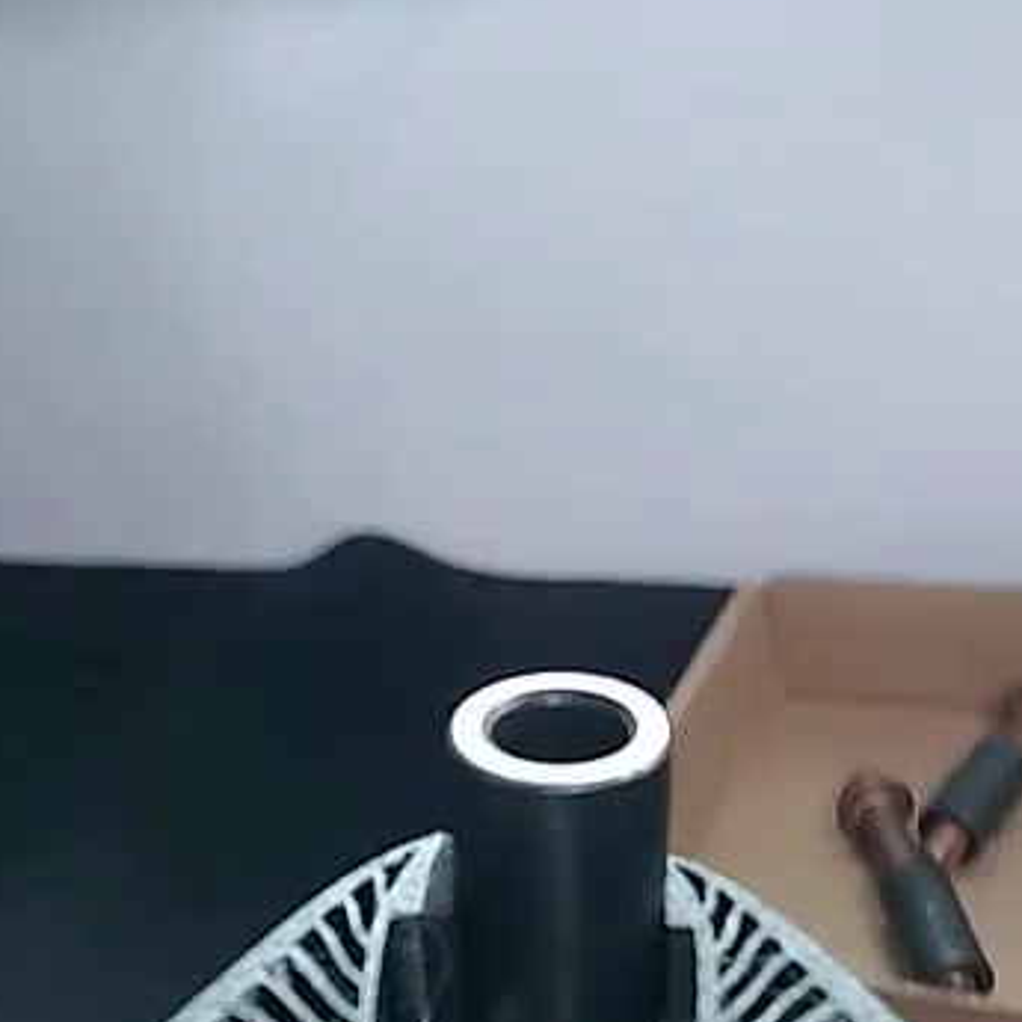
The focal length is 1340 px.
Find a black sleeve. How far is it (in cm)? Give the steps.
Location: (555, 940)
Endpoints: (456, 899), (660, 908)
Size in pixels = √((660 - 456)² + (908 - 899)²) = 204 px
Real size ≈ 1.9 cm
Depth = focal length × real size / size in pixels = 1340 × 1.9 / 204 = 12.5 cm
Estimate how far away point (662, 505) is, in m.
0.49
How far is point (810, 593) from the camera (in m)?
0.40
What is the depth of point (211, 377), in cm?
53.1
